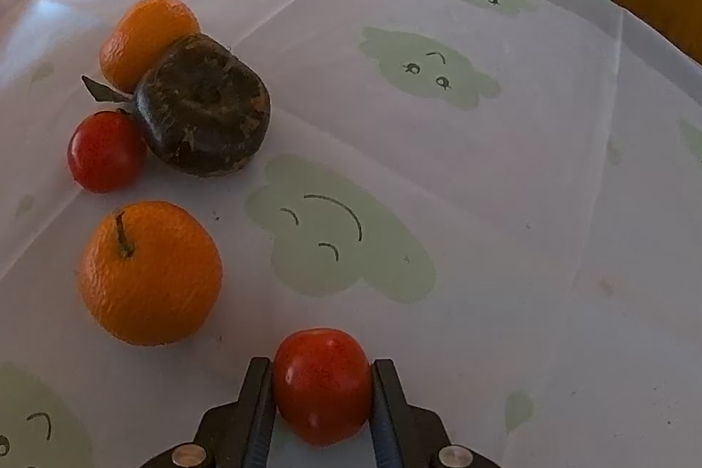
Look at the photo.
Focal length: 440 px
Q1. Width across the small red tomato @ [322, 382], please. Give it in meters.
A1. I'd estimate 0.025 m.

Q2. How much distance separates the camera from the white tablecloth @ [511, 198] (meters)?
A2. Roughly 0.157 m from the viewpoint.

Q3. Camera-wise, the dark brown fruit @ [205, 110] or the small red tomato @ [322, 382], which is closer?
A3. I'd say the small red tomato.

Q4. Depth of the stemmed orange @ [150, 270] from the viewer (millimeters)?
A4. That's 101 mm.

